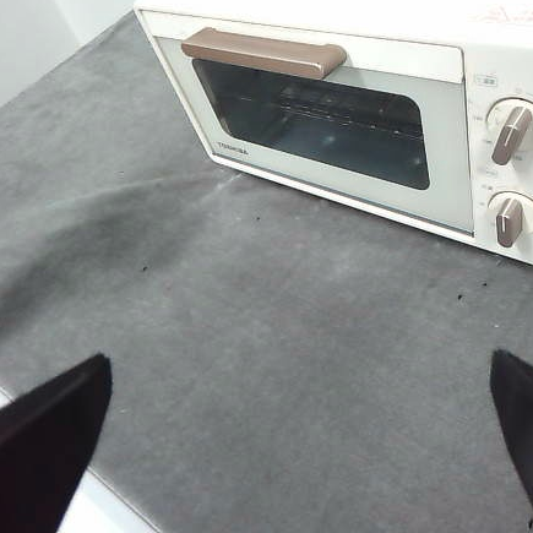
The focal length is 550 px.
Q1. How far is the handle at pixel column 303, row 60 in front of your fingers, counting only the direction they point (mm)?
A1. Approx. 267 millimeters

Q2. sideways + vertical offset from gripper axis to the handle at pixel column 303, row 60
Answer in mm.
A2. Right 2 millimeters / up 50 millimeters

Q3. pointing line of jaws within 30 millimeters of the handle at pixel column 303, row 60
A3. No

